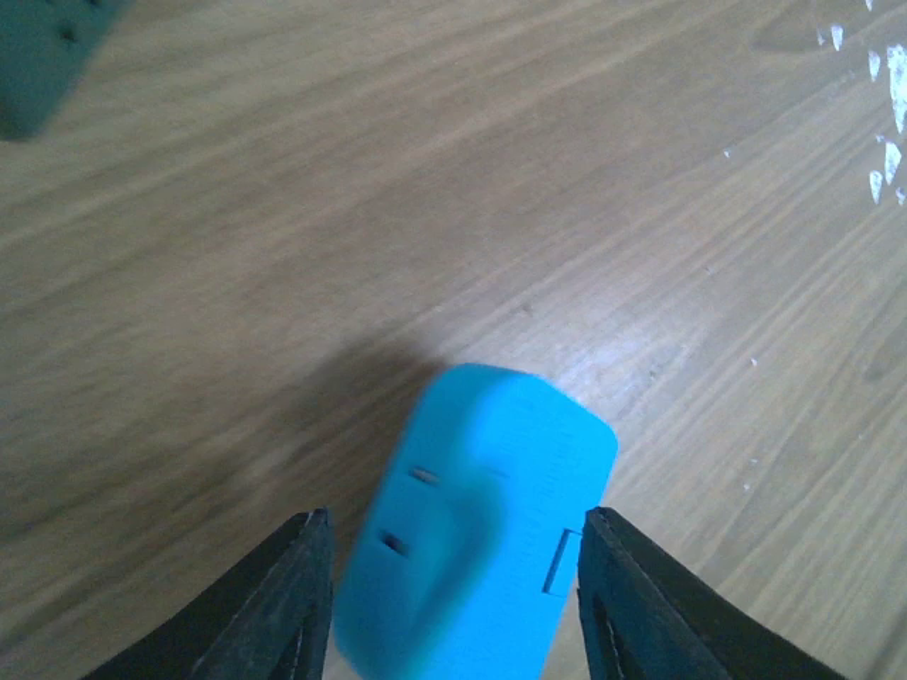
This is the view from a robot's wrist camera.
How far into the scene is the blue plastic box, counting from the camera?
9.7 cm or so.
